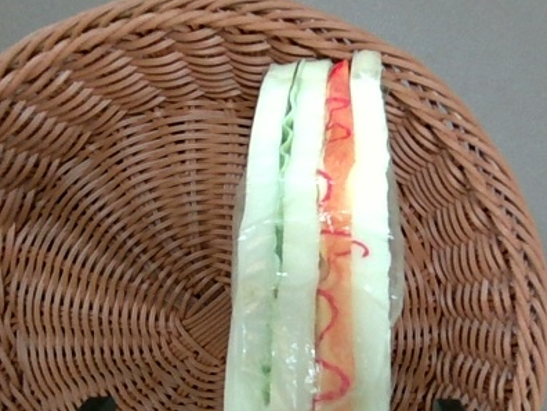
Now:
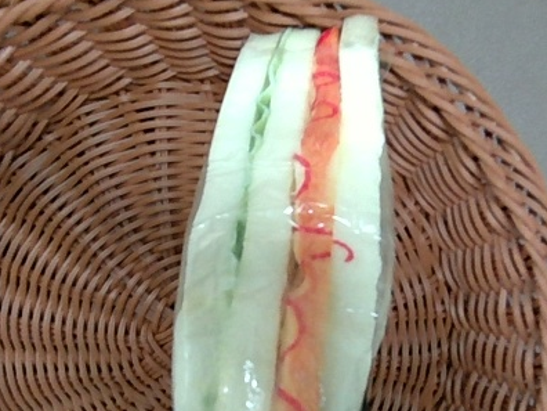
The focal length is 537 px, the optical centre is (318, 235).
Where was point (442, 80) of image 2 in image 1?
[433, 102]
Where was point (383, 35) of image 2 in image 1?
[384, 65]
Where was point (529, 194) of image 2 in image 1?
[506, 198]
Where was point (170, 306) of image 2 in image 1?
[195, 295]
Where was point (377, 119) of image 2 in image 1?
[383, 139]
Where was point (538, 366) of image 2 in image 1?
[514, 344]
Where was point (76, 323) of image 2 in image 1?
[112, 310]
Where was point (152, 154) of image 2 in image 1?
[182, 162]
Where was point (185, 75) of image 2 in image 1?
[212, 94]
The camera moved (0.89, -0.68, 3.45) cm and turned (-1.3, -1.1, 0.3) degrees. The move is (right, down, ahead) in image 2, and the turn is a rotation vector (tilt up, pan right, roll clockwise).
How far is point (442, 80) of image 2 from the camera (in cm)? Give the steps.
Match in image 1: (433, 102)
Lens distortion: small
With the camera's turn undone = (433, 102) rotated by (1.3, 1.1, -0.3) degrees = (444, 88)
Shift in y = 88 - 80 = 8 px, too small to triangulate
Depth ~ 18.5 cm
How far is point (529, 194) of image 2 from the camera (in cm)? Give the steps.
Match in image 1: (506, 198)
Lens distortion: small
With the camera's turn undone = (506, 198) rotated by (1.3, 1.1, -0.3) degrees = (518, 184)
Shift in x = 518 - 529 = -11 px
Pixels from centre = 518 - 318 = 200 px
Depth = (focal length * move right - pixels from centre * move ahead) / shift = (537 * 0.89 - 200 * 3.45) / (-11) = (477.93 - 690) / (-11) = -212.07 / (-11) = 19.3 cm
